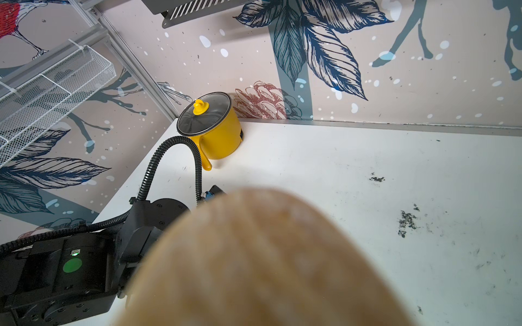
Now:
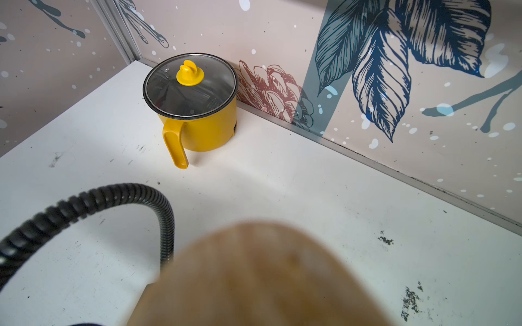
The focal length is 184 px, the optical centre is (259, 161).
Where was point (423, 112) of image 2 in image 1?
[373, 65]
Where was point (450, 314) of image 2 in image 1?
[452, 224]
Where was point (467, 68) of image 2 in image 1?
[378, 20]
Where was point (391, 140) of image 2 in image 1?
[365, 99]
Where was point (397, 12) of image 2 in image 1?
[310, 12]
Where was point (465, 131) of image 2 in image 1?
[415, 64]
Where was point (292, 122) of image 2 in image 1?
[287, 118]
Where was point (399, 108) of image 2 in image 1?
[354, 71]
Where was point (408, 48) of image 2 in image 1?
[331, 29]
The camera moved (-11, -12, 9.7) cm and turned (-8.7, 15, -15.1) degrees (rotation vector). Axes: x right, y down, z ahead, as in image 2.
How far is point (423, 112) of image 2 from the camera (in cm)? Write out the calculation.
Match in image 1: (373, 65)
Lens distortion: small, but non-square pixels can throw off triangulation
Depth by eye ≈ 34.1 cm
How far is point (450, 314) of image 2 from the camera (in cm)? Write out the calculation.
Match in image 1: (452, 224)
Lens distortion: small, but non-square pixels can throw off triangulation
Depth by eye ≈ 30.3 cm
